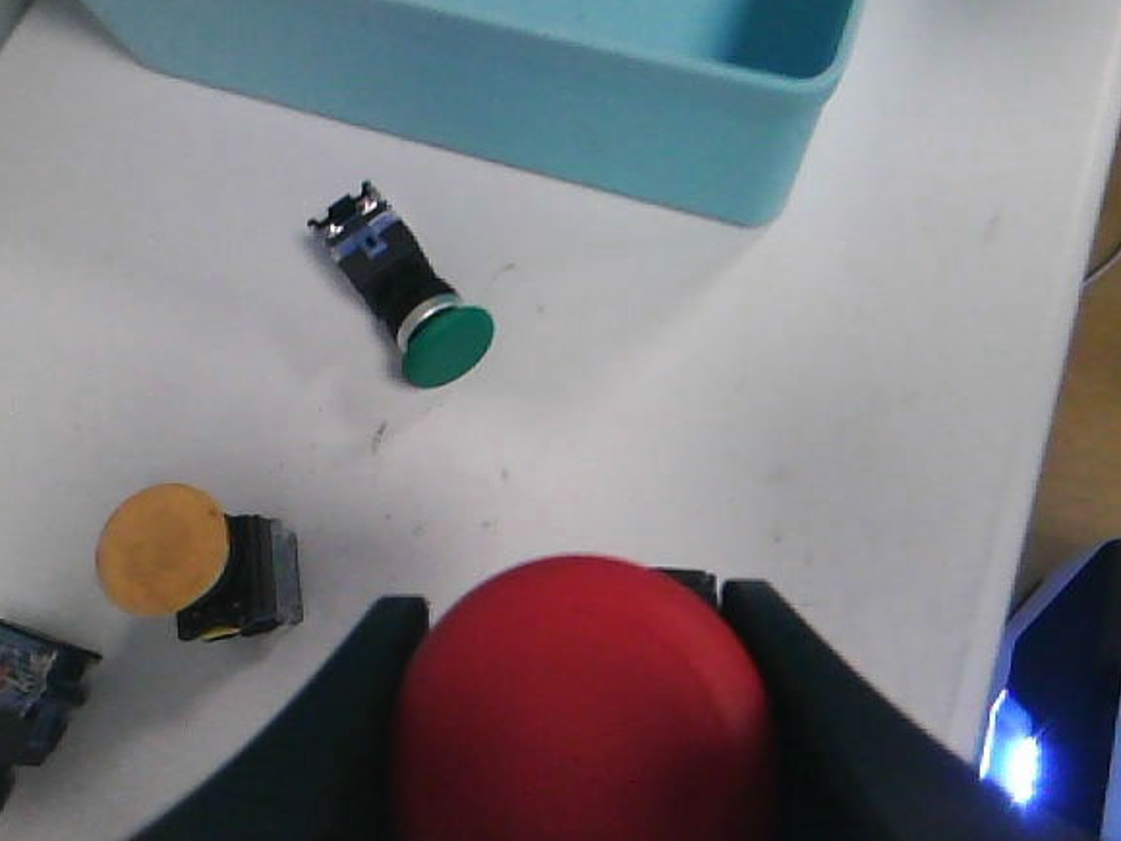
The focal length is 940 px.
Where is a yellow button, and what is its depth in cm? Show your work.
Pixel: (161, 555)
Edges: (163, 484), (163, 613)
Apparent span = 613 − 484 = 129 px
Physical span ≈ 3.6 cm
Distance = focal length × physical span / apparent span = 940 × 3.6 / 129 = 26.2 cm
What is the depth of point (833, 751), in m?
0.07
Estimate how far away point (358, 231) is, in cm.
35.2
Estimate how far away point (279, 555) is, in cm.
31.2
